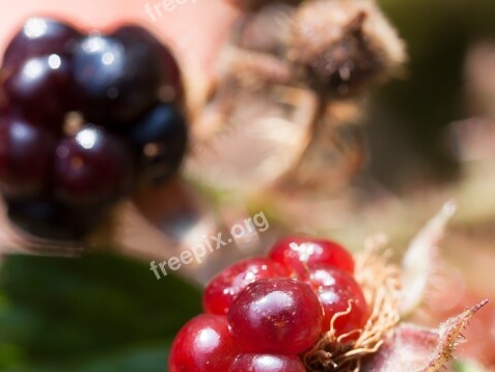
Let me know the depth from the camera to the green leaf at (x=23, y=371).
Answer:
Roughly 10.3 centimetres.
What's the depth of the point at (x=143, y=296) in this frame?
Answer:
Maybe 10.2 centimetres.
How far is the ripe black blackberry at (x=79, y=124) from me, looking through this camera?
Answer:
About 9.3 centimetres.
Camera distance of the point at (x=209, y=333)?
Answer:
7.8 centimetres or so.
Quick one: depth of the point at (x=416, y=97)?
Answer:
Around 13.3 centimetres.
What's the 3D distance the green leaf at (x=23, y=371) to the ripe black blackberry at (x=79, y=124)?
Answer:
Close to 2.0 centimetres.
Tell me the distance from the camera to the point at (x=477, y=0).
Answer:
Approximately 12.8 centimetres.
